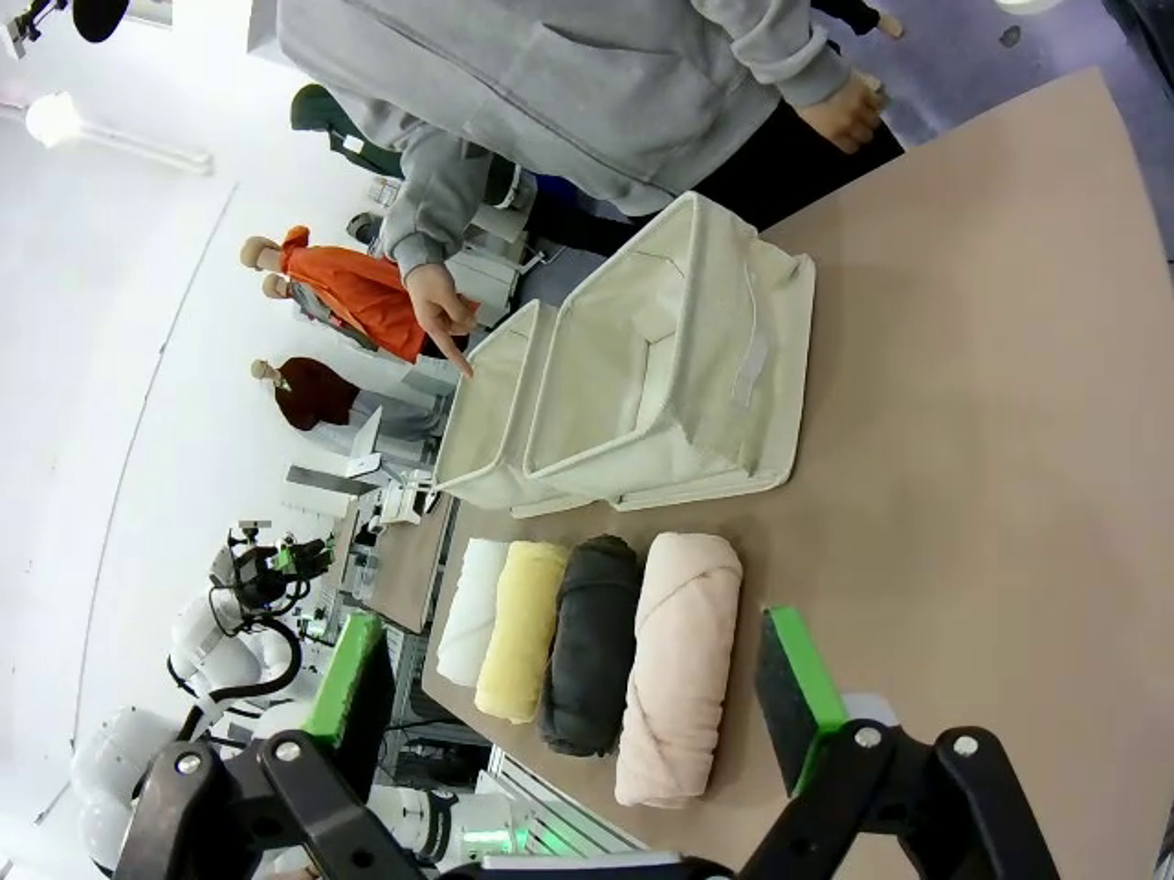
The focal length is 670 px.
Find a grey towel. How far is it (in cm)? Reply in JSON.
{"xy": [587, 642], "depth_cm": 58.9}
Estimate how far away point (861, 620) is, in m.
0.407
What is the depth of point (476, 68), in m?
0.618
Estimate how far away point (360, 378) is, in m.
4.979
